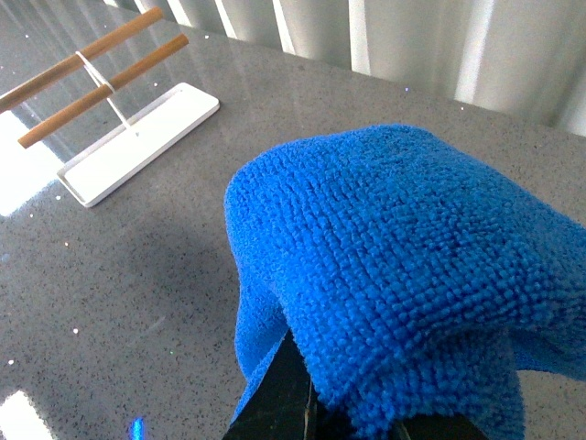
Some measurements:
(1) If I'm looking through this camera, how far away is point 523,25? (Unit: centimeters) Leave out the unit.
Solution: 37.5
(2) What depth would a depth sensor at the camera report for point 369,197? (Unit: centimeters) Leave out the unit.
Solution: 7.4
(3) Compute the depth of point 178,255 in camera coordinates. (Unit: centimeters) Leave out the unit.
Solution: 42.1
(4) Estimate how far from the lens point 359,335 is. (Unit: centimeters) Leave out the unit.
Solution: 6.0
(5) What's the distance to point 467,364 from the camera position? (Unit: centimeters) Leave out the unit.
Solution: 6.1
